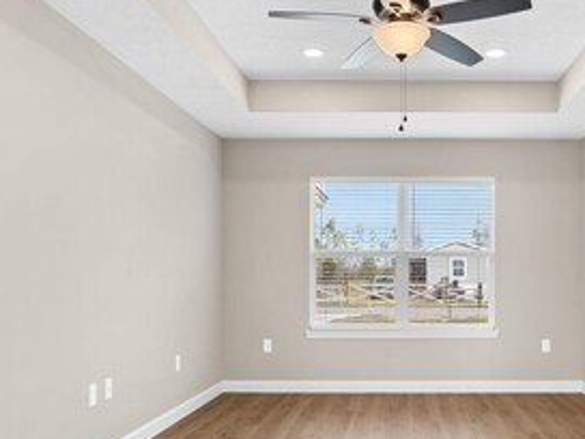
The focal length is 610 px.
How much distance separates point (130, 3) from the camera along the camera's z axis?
3420 mm

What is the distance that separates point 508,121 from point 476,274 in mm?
1592

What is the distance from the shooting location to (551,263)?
18.8 feet

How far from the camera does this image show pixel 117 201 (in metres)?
4.17

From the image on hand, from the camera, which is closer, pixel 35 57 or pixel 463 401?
pixel 35 57

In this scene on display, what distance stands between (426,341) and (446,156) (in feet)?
6.15

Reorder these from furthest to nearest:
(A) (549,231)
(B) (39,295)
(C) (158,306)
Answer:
(A) (549,231) > (C) (158,306) > (B) (39,295)

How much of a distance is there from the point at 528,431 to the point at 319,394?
2.27 metres

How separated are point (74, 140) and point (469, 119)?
3.16 meters

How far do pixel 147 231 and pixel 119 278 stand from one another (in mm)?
536

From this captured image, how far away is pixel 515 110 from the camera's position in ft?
16.5

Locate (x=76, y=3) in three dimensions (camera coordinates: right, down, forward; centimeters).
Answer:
(-105, -108, 346)

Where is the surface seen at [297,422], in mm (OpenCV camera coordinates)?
(64, 1624, 4787)

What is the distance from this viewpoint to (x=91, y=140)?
3.88 m

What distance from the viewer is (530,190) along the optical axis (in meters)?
5.83

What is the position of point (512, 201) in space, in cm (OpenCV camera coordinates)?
(223, -18, 585)

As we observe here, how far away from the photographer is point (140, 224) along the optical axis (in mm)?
4507

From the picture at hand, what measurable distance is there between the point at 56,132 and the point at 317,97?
2377 millimetres

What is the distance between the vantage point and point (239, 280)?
6.28 m

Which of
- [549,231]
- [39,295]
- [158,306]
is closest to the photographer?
[39,295]

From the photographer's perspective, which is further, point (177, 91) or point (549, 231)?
point (549, 231)

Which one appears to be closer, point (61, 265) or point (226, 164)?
point (61, 265)

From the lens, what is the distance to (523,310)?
5727 mm
